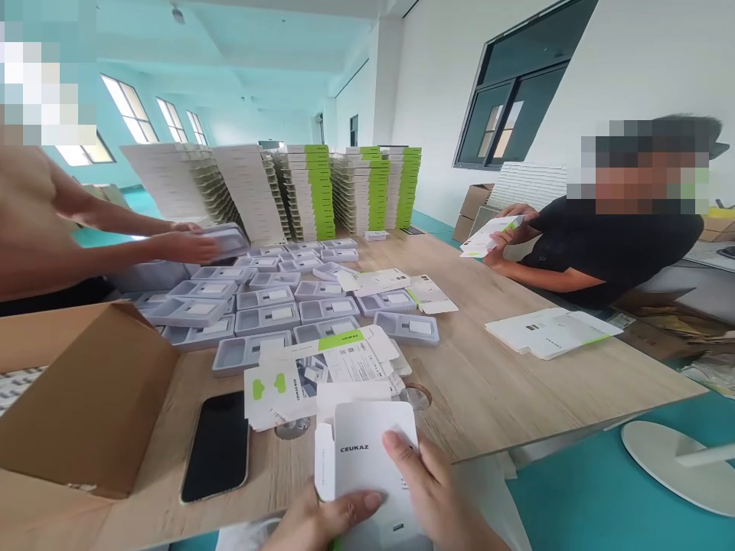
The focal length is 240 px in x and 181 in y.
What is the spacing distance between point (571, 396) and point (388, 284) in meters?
0.432

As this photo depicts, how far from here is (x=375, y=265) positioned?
2.768 feet

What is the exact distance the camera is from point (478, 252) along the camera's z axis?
0.725 metres

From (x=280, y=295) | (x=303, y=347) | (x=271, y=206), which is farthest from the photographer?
(x=271, y=206)

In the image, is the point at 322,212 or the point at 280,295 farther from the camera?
the point at 322,212

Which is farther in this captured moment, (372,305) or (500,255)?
(500,255)

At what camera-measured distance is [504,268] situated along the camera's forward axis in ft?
2.585

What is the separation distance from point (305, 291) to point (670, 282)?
7.062 ft

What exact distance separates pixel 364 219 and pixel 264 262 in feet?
1.699

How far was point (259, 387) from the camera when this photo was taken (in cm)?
36.2

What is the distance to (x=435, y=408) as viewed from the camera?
15.47 inches

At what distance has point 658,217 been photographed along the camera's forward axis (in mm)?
692

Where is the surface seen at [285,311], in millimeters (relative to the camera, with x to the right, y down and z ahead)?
(-200, 116, 567)

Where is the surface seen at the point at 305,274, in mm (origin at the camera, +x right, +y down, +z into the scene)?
(-203, -4, 766)

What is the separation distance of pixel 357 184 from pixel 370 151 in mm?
190

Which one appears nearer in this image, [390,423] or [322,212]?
[390,423]

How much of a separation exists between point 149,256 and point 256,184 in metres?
0.529

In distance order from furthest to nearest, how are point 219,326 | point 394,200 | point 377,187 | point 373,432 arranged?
point 394,200
point 377,187
point 219,326
point 373,432

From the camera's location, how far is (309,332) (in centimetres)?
50.8

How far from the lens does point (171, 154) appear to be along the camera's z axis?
0.657 metres

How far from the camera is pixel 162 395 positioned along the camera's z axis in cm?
38.5

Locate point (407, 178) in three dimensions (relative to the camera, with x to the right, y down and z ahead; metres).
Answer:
(0.180, -0.584, 1.077)

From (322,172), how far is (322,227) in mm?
286
